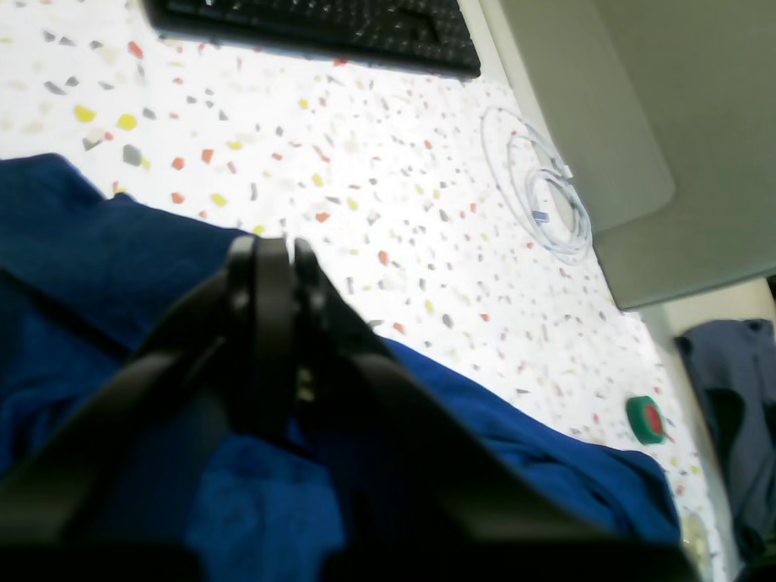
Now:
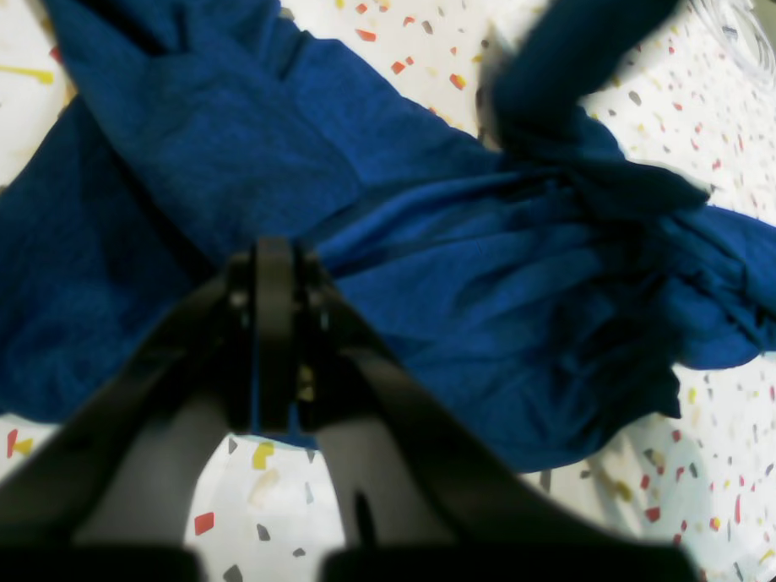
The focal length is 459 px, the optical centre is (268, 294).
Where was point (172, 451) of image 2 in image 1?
on the gripper
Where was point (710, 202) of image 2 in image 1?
[527, 402]
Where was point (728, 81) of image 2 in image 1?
[535, 270]
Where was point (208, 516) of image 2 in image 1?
out of view
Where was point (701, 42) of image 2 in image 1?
[511, 237]
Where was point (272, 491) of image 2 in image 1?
out of view
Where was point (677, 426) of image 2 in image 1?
out of view
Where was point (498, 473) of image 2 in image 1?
on the gripper
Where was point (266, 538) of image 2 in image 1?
out of view
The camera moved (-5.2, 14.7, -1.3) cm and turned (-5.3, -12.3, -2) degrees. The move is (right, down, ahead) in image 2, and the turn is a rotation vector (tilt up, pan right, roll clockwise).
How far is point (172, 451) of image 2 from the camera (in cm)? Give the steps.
Same point in image 1: it moves with the camera, so can't triangulate
Estimated depth ≈ 7.6 cm
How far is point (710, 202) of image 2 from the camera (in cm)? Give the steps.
Same point in image 1: (527, 402)
Lens distortion: too large to triangulate
Estimated depth ≈ 37.4 cm
